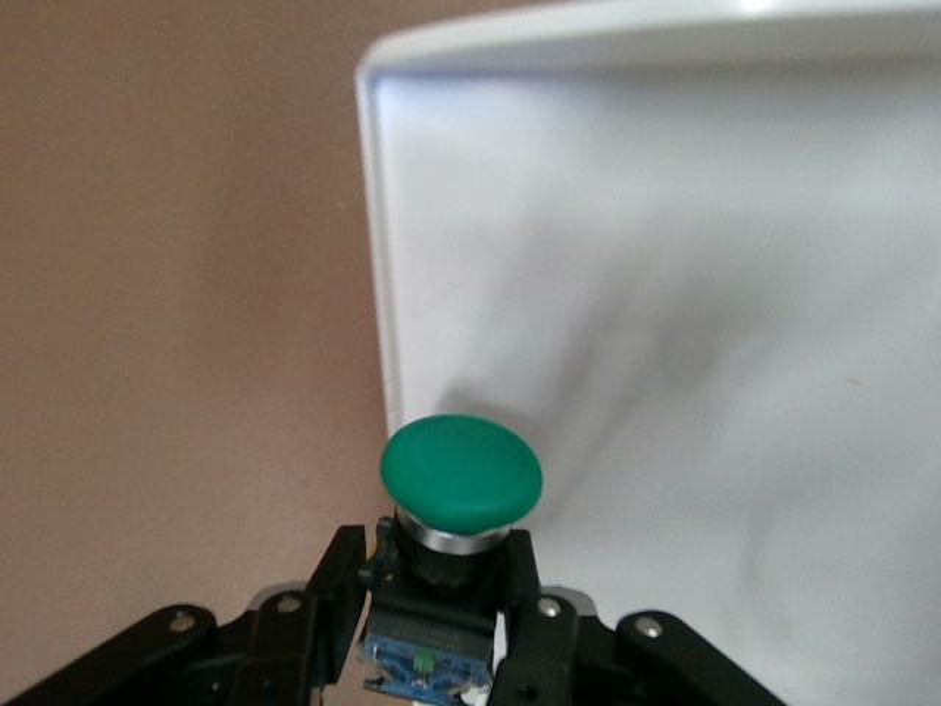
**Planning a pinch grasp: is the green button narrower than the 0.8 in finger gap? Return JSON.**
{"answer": false}

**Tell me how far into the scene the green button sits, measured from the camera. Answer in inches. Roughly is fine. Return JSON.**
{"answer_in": 5}

